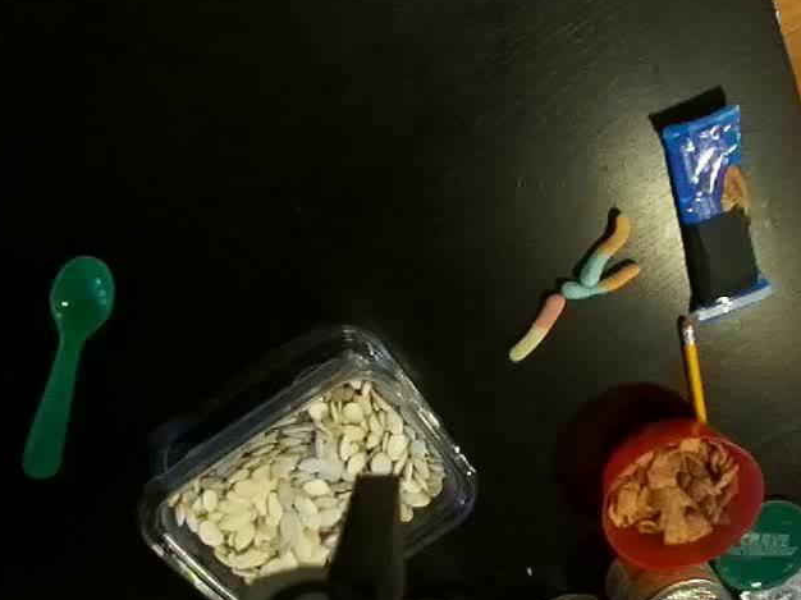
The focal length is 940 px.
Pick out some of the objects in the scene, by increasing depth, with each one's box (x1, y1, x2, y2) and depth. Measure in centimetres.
- green plastic spoon: [23, 256, 115, 478], 54.4 cm
- blue snack package: [662, 105, 772, 321], 58.2 cm
- red bowl: [600, 420, 764, 569], 68.8 cm

